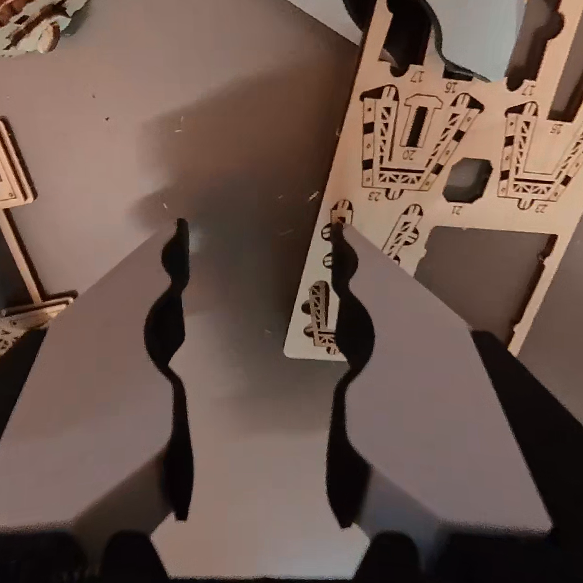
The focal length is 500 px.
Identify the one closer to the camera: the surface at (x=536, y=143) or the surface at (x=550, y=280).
the surface at (x=536, y=143)
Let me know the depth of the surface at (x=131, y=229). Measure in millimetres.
roughly 160 mm
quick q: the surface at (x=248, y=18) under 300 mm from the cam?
yes
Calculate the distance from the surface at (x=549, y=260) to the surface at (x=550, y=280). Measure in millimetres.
roughly 7 mm
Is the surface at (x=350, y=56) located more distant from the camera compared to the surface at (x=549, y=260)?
no
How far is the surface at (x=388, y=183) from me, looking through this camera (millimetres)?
roughly 145 mm
